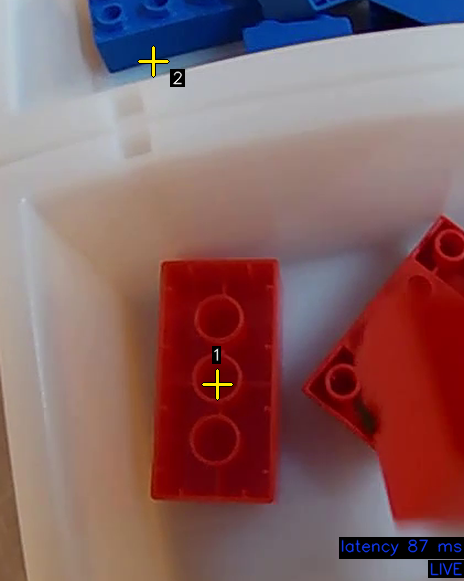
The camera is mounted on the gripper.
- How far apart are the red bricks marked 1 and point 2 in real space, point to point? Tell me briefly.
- Straight-line distance, the red bricks marked 1 to point 2: 4.8 inches.
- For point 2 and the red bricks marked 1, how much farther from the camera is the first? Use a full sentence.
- Depth-wise, point 2 exceeds the red bricks marked 1 by 2.3 inches.
